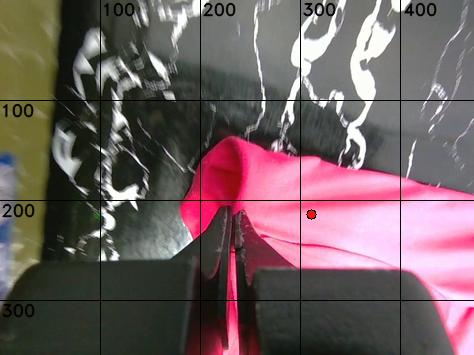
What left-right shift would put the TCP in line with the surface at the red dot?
right by 4.8 centimeters
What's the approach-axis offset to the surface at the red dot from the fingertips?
2.1 centimeters
